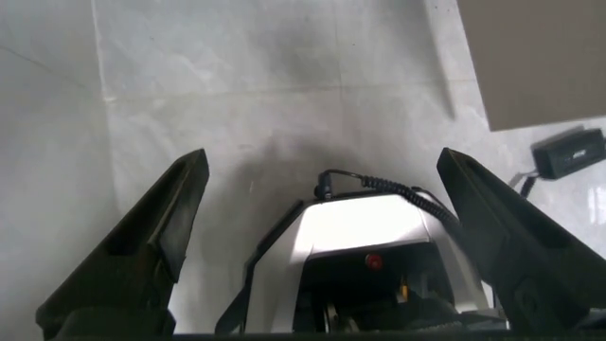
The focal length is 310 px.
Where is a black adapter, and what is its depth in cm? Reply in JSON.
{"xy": [573, 152], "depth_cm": 88.1}
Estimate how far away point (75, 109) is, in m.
0.579
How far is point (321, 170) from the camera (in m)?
0.800
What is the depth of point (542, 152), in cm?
88.7
